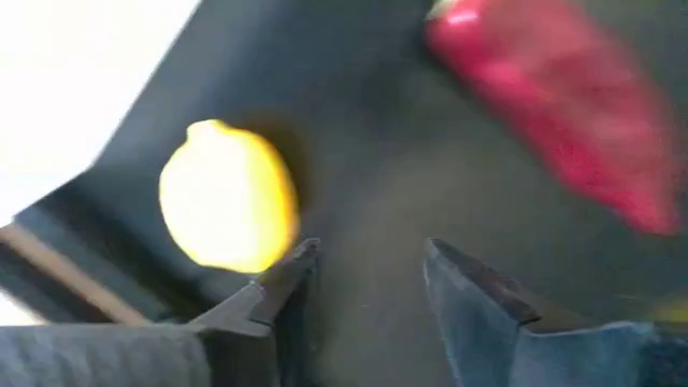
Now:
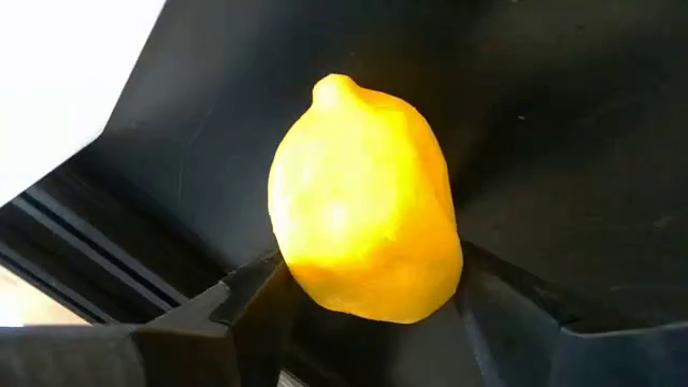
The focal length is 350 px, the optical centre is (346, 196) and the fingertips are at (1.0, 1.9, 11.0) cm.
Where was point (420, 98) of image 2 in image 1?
[289, 149]
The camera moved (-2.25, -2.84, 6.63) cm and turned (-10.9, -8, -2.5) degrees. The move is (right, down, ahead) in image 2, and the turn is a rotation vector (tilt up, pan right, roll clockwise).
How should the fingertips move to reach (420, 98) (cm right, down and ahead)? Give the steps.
Same point in image 1: (289, 149)
Lens distortion: small
Corrected for the turn = (289, 149) rotated by (10.9, 8, 2.5) degrees = (341, 78)
Disparity in x = 341 - 420 = -79 px
Pixels from centre = 341 - 346 = -5 px
Depth = (focal length * move right - pixels from centre * move ahead) / disparity = (350 * (-2.25) - (-5) * 6.63) / (-79) = (-787.5 - (-33.15)) / (-79) = -754.35 / (-79) = 9.5 cm
Right of the camera = (x - centre x) * depth / focal length = (420 - 346) * 9.5 / 350 = 2.0 cm
Down from the camera = (y - centre y) * depth / focal length = (98 - 196) * 9.5 / 350 = -2.7 cm
Offset = (right, down, depth) - fingertips = (2.0, -2.7, 9.5) - (1.0, 1.9, 11.0) = (1.0, -4.6, -1.5) cm
Between the fingers? no
